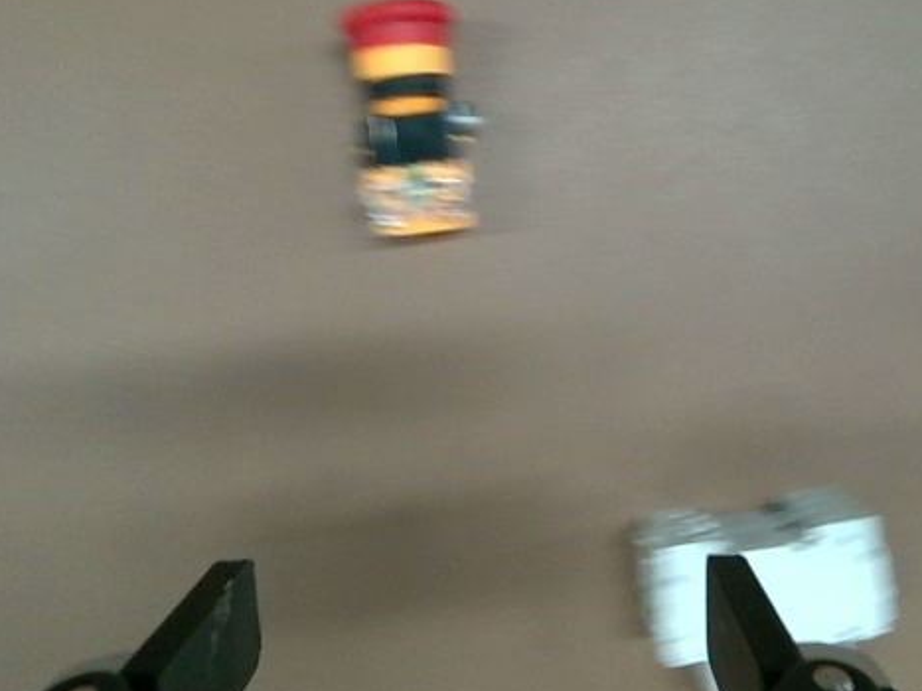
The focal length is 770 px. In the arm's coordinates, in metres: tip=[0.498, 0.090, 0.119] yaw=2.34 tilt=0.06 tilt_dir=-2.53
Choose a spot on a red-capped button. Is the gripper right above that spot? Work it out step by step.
Red-capped button: at (405, 113)
Spot straight below the gripper: (496, 434)
Gap right in the image ~ -0.027 m
Gap up in the image ~ 0.116 m
Image right, in the arm's axes = (cos(yaw), sin(yaw)) = (cos(2.34), sin(2.34)) = (-0.696, 0.718)
Image up, in the arm's axes = (-sin(yaw), cos(yaw)) = (-0.718, -0.696)
Move = gap right * image right + gap up * image up = -0.027 * (-0.696, 0.718) + 0.116 * (-0.718, -0.696) = (-0.064, -0.100) m
Target = tip + move = (0.498, 0.090) + (-0.064, -0.100) = (0.434, -0.010) m
Length of the move = sqrt((-0.064)**2 + (-0.100)**2) = 0.119 m
Lined up (within 0.02 m)? 0.119 >= 0.02, so no
